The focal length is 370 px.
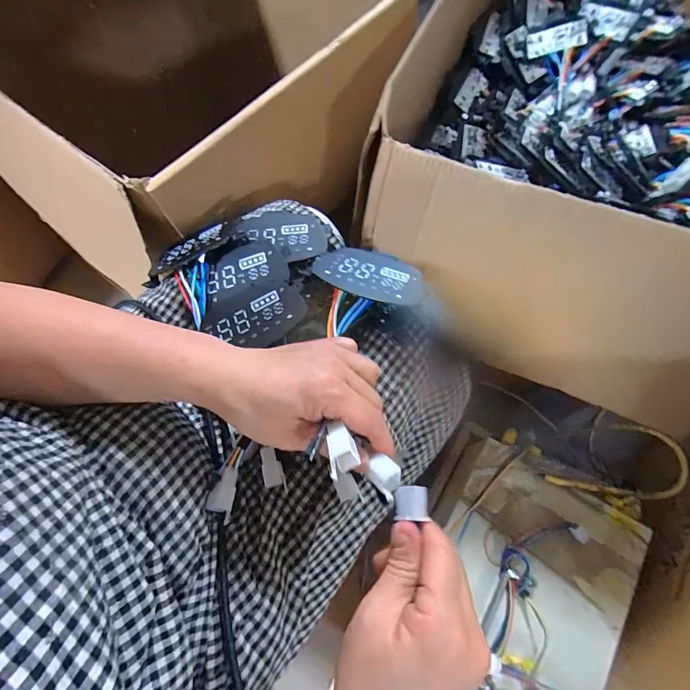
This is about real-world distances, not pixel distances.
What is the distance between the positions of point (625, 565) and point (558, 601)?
96mm

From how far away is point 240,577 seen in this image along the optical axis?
11.00 inches

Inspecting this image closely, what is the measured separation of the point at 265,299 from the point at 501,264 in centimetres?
26.2

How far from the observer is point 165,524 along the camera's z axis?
25.7 cm

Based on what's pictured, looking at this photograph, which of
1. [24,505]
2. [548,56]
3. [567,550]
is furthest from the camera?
[548,56]

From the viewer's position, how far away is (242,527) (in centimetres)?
29.3

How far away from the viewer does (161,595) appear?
0.239m

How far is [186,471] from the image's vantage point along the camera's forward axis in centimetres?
27.2

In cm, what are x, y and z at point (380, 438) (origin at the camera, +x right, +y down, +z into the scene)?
(2.4, 6.2, 24.8)

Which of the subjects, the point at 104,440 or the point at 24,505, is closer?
the point at 24,505

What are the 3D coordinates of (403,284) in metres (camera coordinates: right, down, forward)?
(0.052, -0.054, 0.335)

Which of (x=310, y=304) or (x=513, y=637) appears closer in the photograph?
(x=310, y=304)

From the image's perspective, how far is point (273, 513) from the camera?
0.302 m

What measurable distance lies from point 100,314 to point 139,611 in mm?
187

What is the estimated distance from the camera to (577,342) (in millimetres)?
427

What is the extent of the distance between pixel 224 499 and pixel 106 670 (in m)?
0.126

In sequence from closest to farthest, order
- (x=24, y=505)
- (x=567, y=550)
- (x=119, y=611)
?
(x=24, y=505) → (x=119, y=611) → (x=567, y=550)

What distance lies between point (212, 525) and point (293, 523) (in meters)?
0.063

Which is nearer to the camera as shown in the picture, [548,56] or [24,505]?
[24,505]

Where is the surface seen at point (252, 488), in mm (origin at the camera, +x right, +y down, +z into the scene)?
(-78, 122, 316)

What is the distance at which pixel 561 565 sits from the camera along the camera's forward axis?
0.463 metres

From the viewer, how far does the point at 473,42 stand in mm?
644

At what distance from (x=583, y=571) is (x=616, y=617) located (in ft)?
0.174
